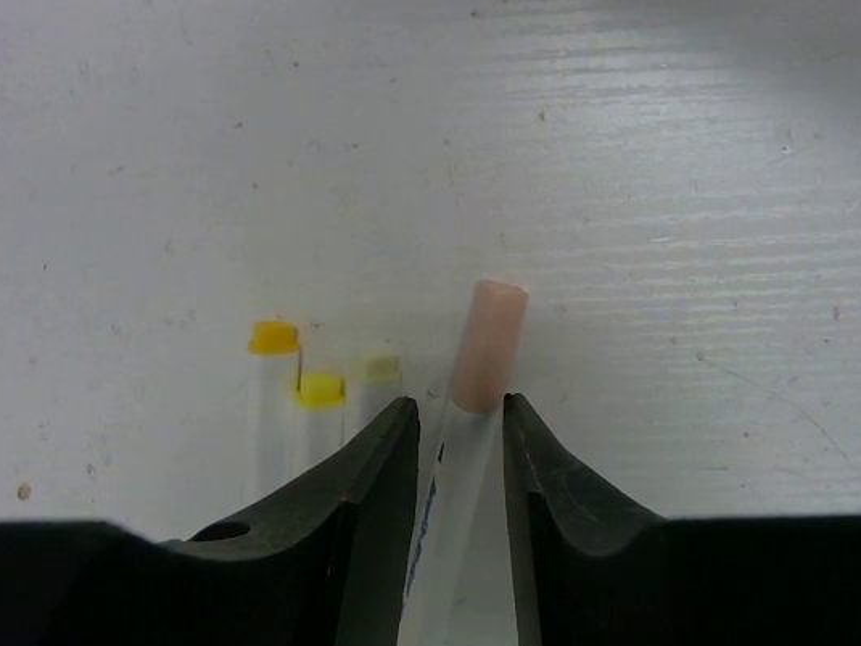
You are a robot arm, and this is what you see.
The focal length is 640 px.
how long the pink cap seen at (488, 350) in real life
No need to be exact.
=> about 3 centimeters
